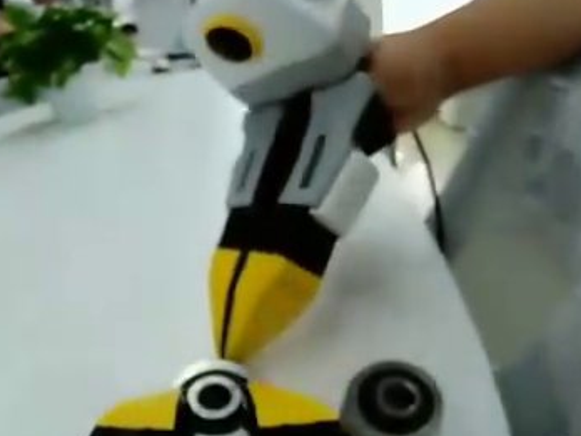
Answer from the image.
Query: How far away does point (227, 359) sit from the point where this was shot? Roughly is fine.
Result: Approx. 14cm
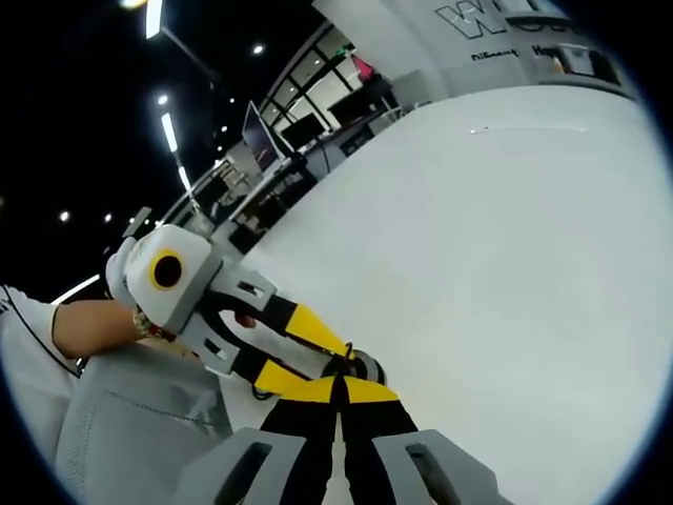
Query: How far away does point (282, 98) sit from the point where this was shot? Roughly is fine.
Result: Approx. 355cm
